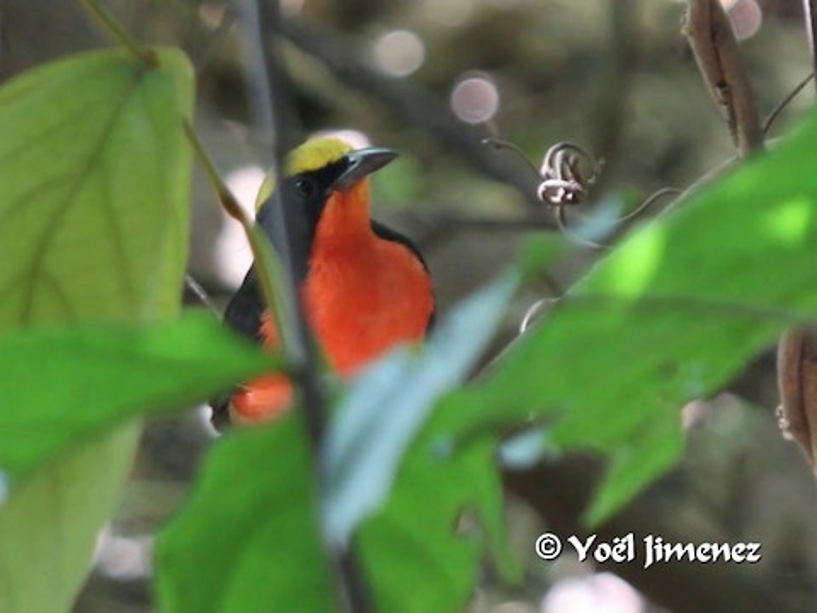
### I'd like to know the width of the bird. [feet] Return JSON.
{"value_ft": 0.3}

